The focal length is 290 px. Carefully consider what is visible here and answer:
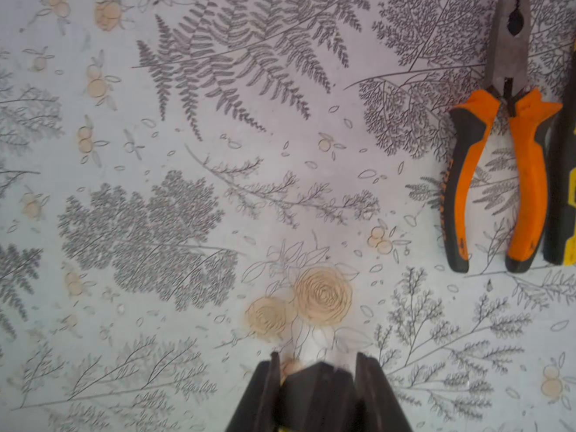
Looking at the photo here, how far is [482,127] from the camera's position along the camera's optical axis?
0.15 metres

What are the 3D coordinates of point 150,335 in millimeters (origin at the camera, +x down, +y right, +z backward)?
(80, -98, -225)

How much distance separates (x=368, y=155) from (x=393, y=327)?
0.350 ft

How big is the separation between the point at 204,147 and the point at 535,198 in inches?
7.87

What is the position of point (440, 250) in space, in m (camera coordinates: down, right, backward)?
(0.021, 0.097, -0.179)

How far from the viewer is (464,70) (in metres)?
0.17

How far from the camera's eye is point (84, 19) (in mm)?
205

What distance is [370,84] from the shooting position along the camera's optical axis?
17.6 cm

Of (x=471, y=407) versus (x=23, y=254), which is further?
(x=23, y=254)

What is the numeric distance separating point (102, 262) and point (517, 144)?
27.9cm

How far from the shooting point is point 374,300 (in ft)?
0.63

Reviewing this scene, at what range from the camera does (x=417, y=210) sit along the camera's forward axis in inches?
7.04

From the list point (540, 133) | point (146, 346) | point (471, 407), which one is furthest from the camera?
point (146, 346)

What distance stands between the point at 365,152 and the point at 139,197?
156 millimetres

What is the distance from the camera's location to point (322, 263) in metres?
0.19

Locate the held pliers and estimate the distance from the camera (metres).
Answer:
[317,402], 0.078 metres

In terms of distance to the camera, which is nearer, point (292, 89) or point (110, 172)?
point (292, 89)

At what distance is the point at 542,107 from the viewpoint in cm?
14.1
